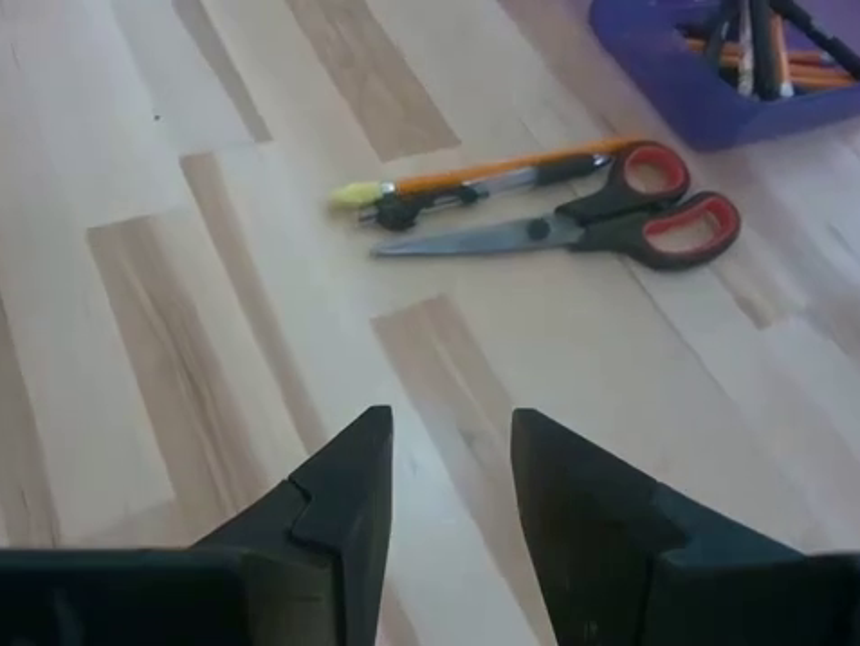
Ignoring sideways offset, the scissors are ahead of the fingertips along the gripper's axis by 0.19 m.
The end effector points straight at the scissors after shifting 0.09 m to the right and 0.01 m up.
